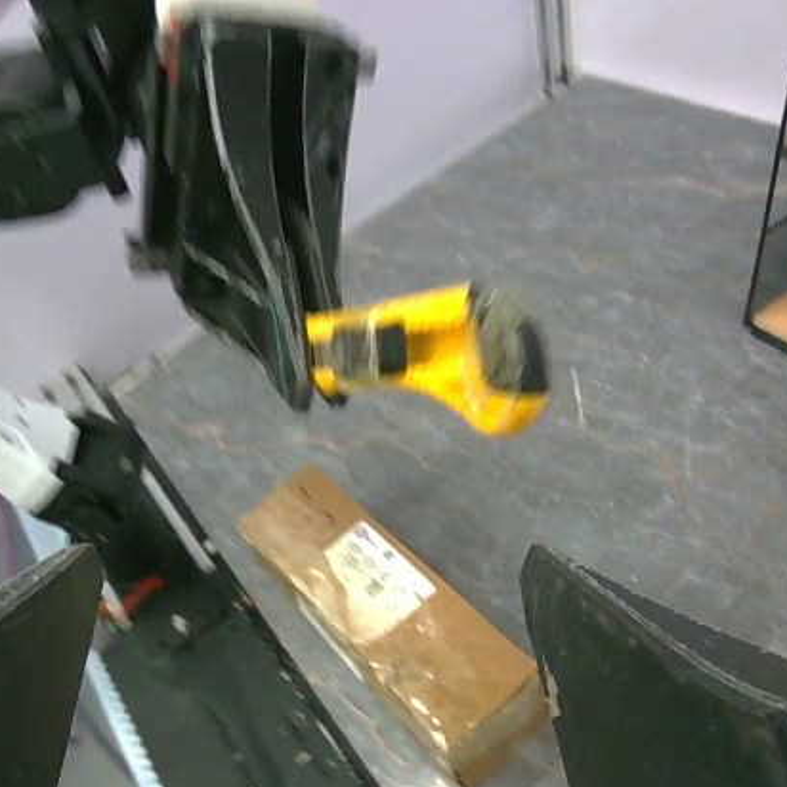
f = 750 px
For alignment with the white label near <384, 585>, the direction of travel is right.
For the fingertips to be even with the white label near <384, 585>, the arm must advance 16.7 cm.
